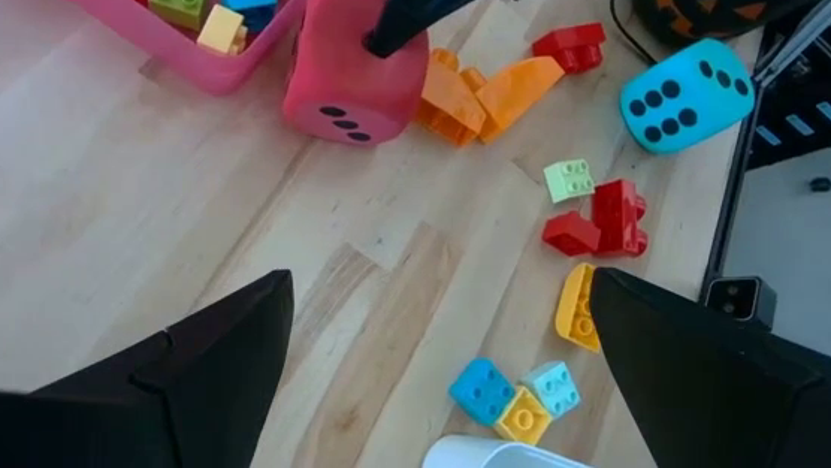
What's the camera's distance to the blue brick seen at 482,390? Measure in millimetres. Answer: 330 mm
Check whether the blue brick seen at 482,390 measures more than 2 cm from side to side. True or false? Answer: true
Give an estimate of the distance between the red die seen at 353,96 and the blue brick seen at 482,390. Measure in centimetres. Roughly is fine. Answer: 21 cm
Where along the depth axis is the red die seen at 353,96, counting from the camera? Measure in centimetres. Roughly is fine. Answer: 30 cm
